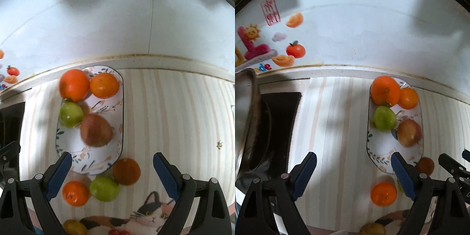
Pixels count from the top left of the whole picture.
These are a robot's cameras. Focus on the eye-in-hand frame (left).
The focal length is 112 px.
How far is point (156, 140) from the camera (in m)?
0.236
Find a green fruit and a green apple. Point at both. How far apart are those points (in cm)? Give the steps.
Green fruit: at (104, 188), depth ≈ 18.3 cm
Green apple: at (71, 114), depth ≈ 22.5 cm
Offset across the image ≈ 15.8 cm
Depth offset = 22.5 - 18.3 = 4.2 cm
Distance = √(offset across the image² + depth offset²) = √(15.8² + 4.2²) = 16.3 cm
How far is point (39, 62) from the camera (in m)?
0.251
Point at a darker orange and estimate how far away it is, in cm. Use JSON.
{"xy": [126, 171], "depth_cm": 18.7}
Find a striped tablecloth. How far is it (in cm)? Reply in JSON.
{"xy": [176, 117], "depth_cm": 24.1}
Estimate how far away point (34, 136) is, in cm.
28.7
